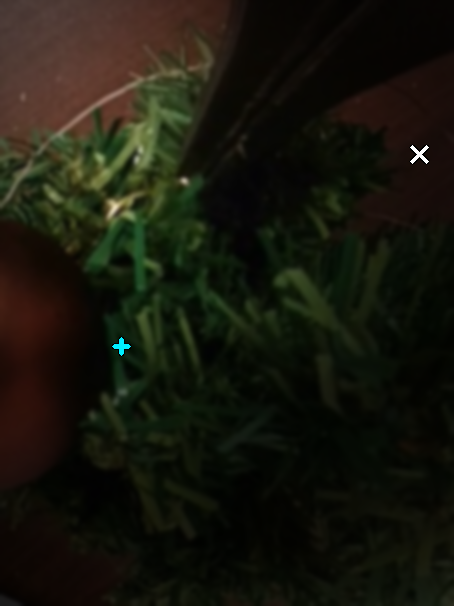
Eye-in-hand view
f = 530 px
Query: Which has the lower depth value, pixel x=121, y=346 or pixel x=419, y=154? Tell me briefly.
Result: Comparing pixel x=121, y=346 with pixel x=419, y=154, the nearer to the camera is pixel x=121, y=346.
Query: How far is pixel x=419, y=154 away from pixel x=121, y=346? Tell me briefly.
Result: Pixel x=419, y=154 and pixel x=121, y=346 sit about 0.342 m from each other.
